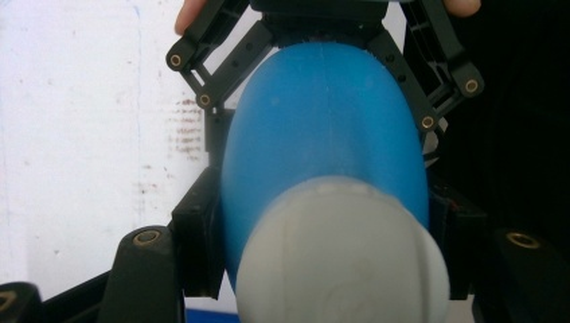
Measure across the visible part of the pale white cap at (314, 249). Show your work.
Actual size ≈ 3.4 cm
Edges: (245, 249), (438, 249)
Size in the image = 438 − 245 = 193 px
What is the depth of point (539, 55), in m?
0.353
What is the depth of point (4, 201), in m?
0.379
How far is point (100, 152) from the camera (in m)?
0.360
